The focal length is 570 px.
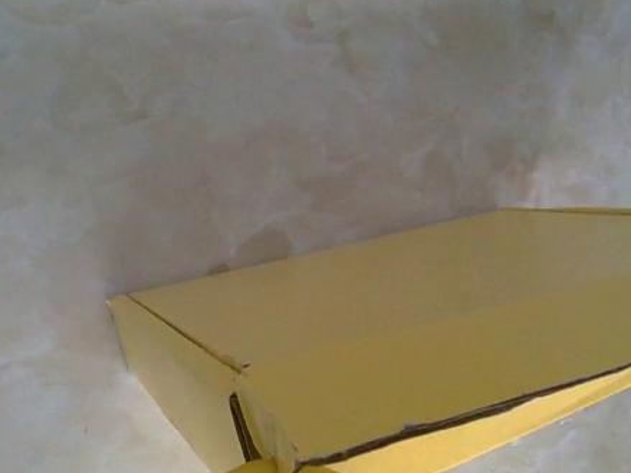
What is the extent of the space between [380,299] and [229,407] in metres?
0.059

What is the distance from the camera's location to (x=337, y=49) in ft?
0.865

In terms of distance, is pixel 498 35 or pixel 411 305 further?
pixel 498 35

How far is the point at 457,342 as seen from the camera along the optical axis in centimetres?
11.5

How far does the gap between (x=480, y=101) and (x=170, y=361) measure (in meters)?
0.222

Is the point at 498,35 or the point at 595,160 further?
the point at 595,160

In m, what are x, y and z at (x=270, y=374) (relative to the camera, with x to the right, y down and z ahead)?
(-0.008, 0.026, 0.104)

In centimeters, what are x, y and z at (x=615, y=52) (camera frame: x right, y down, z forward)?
(17.7, -10.8, 35.4)

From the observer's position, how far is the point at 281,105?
249mm

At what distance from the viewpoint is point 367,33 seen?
0.891 ft

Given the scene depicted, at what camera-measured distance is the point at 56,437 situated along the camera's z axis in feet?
0.649

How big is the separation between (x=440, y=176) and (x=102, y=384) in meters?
0.185

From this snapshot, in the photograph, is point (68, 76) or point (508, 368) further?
point (68, 76)

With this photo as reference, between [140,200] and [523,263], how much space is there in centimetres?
14.0

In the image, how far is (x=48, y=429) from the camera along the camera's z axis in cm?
19.7

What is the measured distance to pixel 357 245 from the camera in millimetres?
253

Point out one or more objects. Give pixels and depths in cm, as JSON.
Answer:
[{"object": "box", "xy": [475, 309], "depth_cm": 13.6}]

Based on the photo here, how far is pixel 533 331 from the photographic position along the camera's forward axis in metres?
0.120
